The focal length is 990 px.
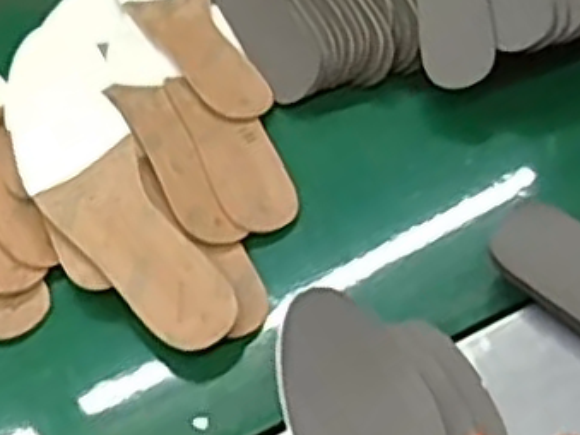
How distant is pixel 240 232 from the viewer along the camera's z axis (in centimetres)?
69.8

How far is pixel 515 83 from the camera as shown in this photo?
0.76m

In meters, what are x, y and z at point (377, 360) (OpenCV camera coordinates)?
(0.049, 0.078, 0.561)

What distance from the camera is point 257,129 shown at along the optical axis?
752mm

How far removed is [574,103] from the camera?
742mm

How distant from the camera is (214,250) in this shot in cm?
67.7

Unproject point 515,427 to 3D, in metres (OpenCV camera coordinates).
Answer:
(0.140, 0.127, 0.623)

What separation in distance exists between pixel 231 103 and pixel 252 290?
17.2cm

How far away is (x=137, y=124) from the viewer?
0.74m

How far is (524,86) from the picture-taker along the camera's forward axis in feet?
2.49

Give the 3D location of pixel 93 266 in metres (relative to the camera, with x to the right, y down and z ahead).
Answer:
(-0.130, 0.031, 0.675)

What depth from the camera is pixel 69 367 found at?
2.161 ft

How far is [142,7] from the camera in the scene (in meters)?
0.84
